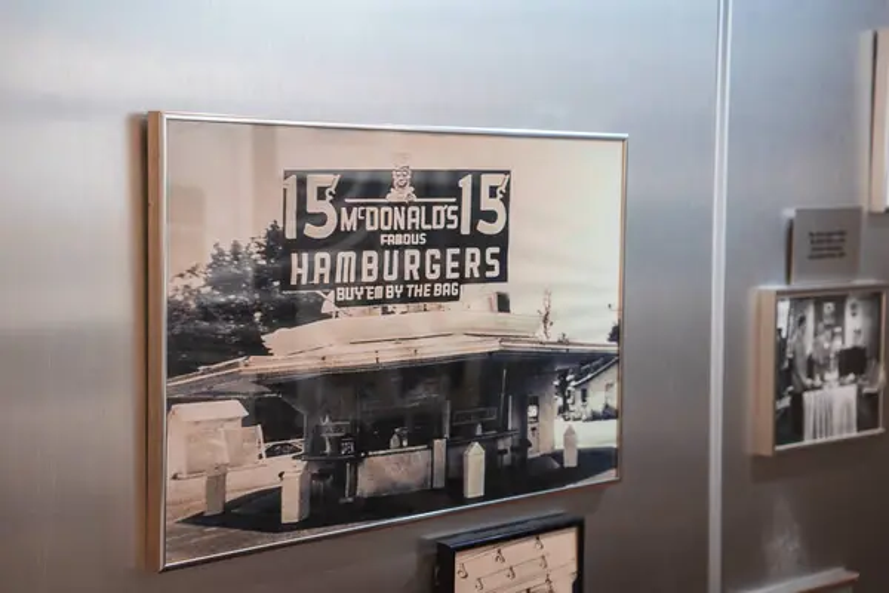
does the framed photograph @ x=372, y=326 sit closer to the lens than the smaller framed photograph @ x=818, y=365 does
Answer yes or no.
Yes.
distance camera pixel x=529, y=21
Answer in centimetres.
Approximately 263.1 cm.
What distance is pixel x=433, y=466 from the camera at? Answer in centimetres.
Approximately 256.9 cm.
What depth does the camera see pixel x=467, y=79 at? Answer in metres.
Approximately 2.569 m.
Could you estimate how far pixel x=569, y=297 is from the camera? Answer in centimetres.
Approximately 269.6 cm.
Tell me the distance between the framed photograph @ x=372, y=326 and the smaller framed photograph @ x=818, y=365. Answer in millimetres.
Approximately 971 mm.
